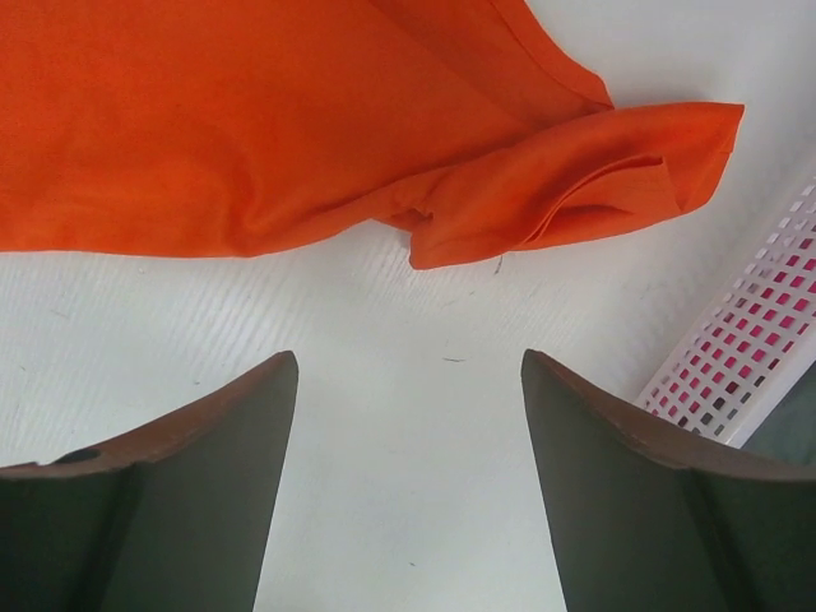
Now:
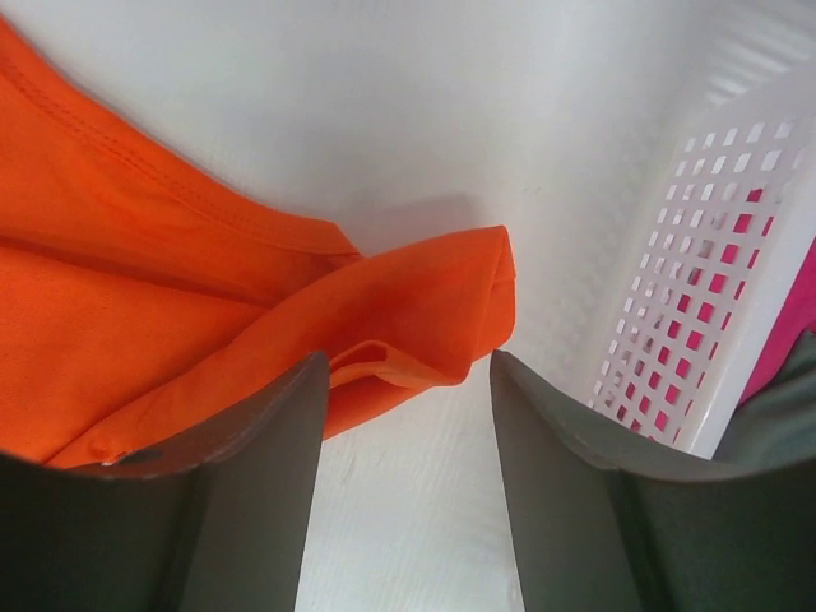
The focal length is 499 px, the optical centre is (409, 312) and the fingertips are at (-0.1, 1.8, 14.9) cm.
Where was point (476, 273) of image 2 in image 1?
[709, 139]
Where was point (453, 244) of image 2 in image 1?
[699, 111]
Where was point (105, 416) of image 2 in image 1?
[409, 175]
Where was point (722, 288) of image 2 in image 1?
out of view
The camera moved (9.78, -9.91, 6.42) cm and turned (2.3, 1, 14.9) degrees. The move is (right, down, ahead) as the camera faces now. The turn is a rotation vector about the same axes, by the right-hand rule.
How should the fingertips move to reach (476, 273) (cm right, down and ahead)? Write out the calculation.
Match in image 1: (709, 139)
Lens distortion: small
Corrected for the turn = (709, 139) rotated by (-2.3, -1, -14.9) degrees = (642, 94)
Parallax in y = 94 - 273 = -179 px
Pixels from centre = 94 - 312 = -218 px
Depth = (focal length × move down - pixels from centre × move ahead) / parallax = (499 × (-9.91) - (-218) × 6.42) / (-179) = (-4945.09 - (-1399.56)) / (-179) = -3545.53 / (-179) = 19.8 cm
Right of the camera = (x - centre x) × depth / focal length = (476 - 409) × 19.8 / 499 = 2.7 cm
Down from the camera = (y - centre y) × depth / focal length = (273 - 312) × 19.8 / 499 = -1.5 cm
From the fingertips = (right, down, depth) - fingertips = (2.7, -1.5, 19.8) - (-0.1, 1.8, 14.9) = (2.8, -3.3, 4.9) cm
Between the fingers? no
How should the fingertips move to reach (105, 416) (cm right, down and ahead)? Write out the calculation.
Match in image 1: (409, 175)
Lens distortion: small
Corrected for the turn = (409, 175) rotated by (-2.3, -1, -14.9) degrees = (368, 202)
Parallax in x = 368 - 105 = 263 px
Pixels from centre = 368 - 409 = -41 px
Depth = (focal length × move right - pixels from centre × move ahead) / parallax = (499 × 9.78 - (-41) × 6.42) / 263 = (4880.22 - (-263.22)) / 263 = 5143.44 / 263 = 19.6 cm
Right of the camera = (x - centre x) × depth / focal length = (105 - 409) × 19.6 / 499 = -11.9 cm
Down from the camera = (y - centre y) × depth / focal length = (416 - 312) × 19.6 / 499 = 4.1 cm
From the fingertips = (right, down, depth) - fingertips = (-11.9, 4.1, 19.6) - (-0.1, 1.8, 14.9) = (-11.8, 2.3, 4.7) cm
Between the fingers? no
